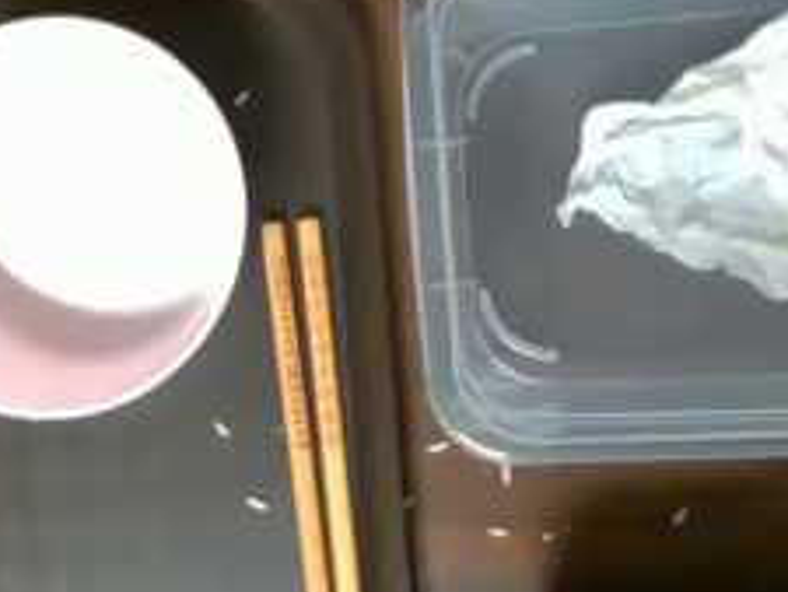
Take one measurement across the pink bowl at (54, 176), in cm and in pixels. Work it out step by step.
Real size ≈ 12.0 cm
Opposite edges: (54, 19), (54, 418)
Size in the image = 418 - 19 = 399 px
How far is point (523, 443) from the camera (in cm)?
35.8
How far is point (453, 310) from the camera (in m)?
0.364
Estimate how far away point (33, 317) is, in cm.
37.6
